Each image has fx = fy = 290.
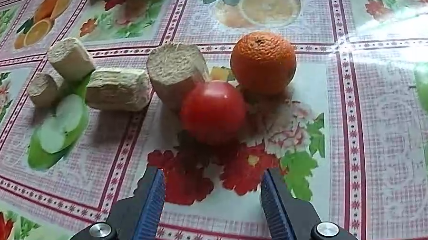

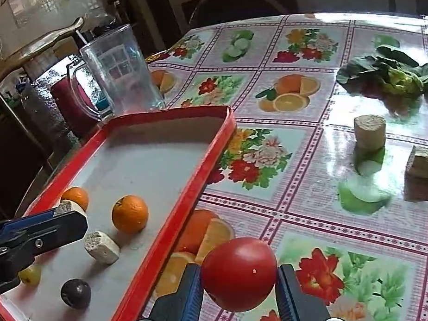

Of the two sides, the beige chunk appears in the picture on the right.
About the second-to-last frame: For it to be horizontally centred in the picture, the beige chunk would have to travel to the right.
